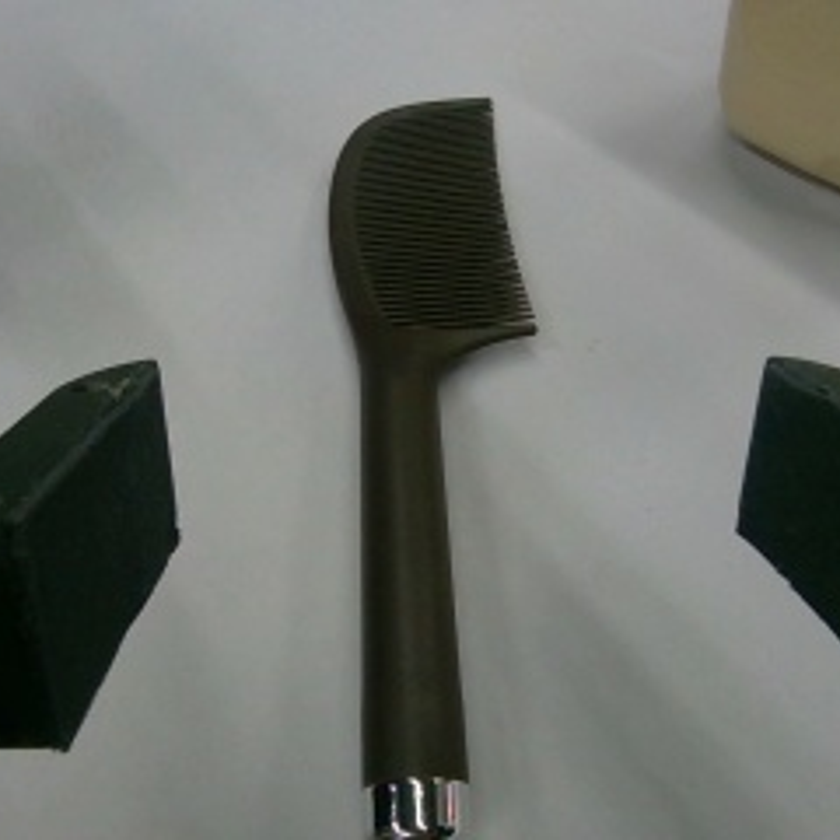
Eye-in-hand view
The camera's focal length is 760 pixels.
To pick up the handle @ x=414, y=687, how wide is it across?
Approximately 1.7 cm
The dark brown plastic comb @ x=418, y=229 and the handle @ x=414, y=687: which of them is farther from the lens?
The dark brown plastic comb
